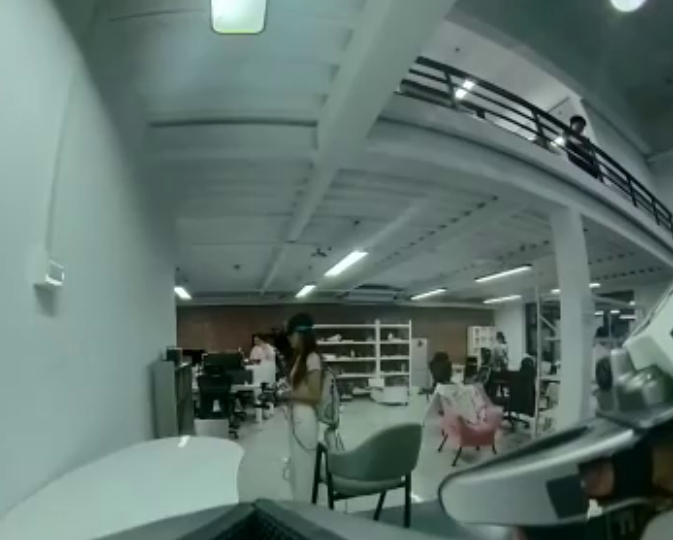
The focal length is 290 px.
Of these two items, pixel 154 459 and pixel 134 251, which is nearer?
pixel 154 459

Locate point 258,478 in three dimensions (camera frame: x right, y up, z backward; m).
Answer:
(-0.637, -1.913, -2.193)

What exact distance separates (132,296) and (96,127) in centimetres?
80.2

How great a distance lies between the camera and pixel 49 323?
0.543 m

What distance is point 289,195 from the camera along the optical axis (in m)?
2.926

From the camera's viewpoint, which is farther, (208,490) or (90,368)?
(90,368)

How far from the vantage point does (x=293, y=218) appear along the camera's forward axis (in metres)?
3.257

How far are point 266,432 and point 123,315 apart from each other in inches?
133.52

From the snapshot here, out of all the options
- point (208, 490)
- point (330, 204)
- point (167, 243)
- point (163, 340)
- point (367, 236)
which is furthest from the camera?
point (367, 236)

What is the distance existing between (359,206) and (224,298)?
268.7 centimetres

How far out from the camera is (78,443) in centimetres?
55.7

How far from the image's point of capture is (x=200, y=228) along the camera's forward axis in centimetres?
325.5

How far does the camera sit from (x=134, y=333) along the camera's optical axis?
122.9cm

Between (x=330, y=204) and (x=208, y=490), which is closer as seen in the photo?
(x=208, y=490)

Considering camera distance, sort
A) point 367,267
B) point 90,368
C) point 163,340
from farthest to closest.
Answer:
point 367,267 → point 163,340 → point 90,368

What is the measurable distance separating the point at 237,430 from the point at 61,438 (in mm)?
3799

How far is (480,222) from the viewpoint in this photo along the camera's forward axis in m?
3.521

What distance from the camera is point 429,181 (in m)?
2.961

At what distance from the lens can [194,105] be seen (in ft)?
5.382

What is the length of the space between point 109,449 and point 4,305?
2.447 feet

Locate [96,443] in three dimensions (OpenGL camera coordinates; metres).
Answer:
(-0.814, -0.566, -0.660)

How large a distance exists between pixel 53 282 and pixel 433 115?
2.427 m

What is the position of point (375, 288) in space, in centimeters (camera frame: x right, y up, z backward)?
(66.8, -30.4, -523.8)
